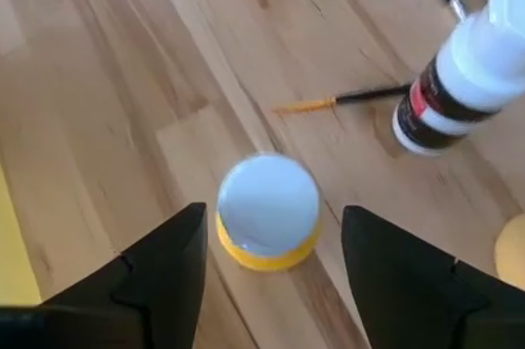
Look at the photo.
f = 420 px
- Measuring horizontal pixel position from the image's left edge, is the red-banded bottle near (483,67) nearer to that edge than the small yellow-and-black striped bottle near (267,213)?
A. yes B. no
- B
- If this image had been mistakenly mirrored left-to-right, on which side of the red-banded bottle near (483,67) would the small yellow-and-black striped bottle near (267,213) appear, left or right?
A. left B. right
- B
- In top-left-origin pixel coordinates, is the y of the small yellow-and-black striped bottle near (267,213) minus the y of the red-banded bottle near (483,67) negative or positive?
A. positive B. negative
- A
